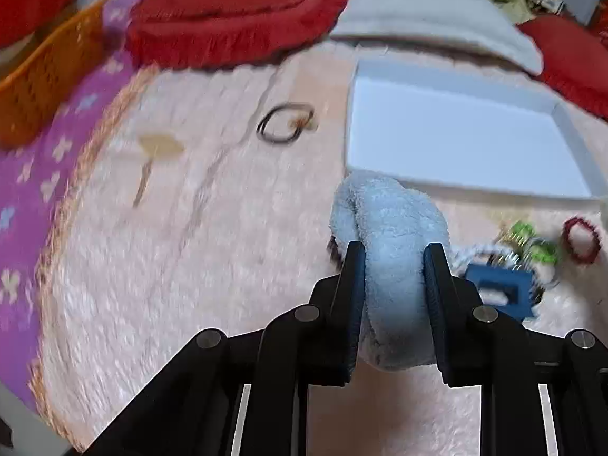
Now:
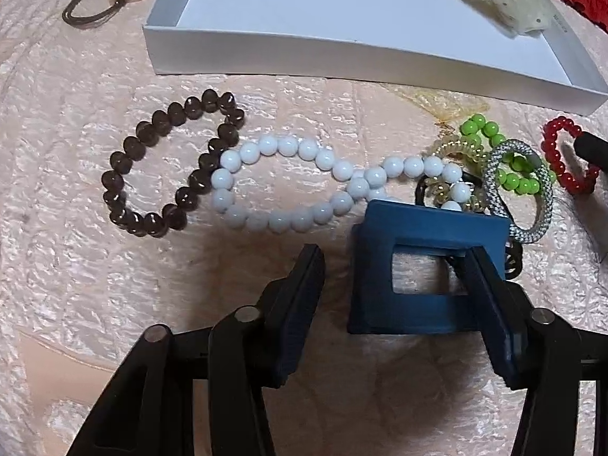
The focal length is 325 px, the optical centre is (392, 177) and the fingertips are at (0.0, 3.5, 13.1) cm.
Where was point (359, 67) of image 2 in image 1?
[459, 196]
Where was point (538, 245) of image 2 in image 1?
[553, 291]
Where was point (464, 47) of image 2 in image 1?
[516, 175]
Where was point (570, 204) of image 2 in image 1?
[576, 270]
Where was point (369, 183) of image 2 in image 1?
[466, 256]
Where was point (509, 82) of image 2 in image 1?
[542, 200]
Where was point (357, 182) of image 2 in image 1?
[461, 255]
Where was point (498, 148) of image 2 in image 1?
[532, 238]
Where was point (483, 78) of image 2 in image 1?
[526, 199]
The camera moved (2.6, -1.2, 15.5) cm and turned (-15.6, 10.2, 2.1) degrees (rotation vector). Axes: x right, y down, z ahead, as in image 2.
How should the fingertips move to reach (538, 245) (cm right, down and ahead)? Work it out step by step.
Match in image 1: (553, 291)
Lens distortion: too large to triangulate
Depth by eye ≈ 16.8 cm
Right of the camera ≈ 8.3 cm
Down from the camera ≈ 3.9 cm
Offset = (right, down, depth) − fingertips = (8.3, 3.9, 16.8) − (0.0, 3.5, 13.1) = (8.3, 0.4, 3.7) cm
Is that point where the fingertips would close? no
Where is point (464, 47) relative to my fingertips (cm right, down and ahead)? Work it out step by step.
Match in image 1: (516, 175)
Lens distortion: too large to triangulate
Depth by eye ≈ 22.5 cm
Right of the camera ≈ 5.3 cm
Down from the camera ≈ -9.7 cm
Offset = (right, down, depth) − fingertips = (5.3, -9.7, 22.5) − (0.0, 3.5, 13.1) = (5.3, -13.2, 9.4) cm
Is that point where the fingertips would close? no
